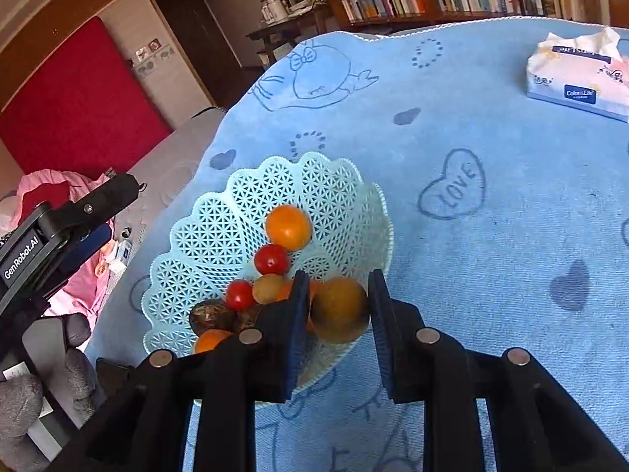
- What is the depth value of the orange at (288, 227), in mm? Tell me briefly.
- The orange at (288, 227) sits 245 millimetres from the camera.
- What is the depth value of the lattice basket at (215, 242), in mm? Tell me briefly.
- The lattice basket at (215, 242) sits 275 millimetres from the camera.
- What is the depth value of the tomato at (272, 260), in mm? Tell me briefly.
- The tomato at (272, 260) sits 231 millimetres from the camera.
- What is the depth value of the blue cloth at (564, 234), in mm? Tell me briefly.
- The blue cloth at (564, 234) sits 171 millimetres from the camera.
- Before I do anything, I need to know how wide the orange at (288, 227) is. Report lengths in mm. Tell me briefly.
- The orange at (288, 227) is roughly 42 millimetres across.
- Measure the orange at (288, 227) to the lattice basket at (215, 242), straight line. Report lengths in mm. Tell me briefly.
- Straight-line distance, the orange at (288, 227) to the lattice basket at (215, 242): 88 millimetres.
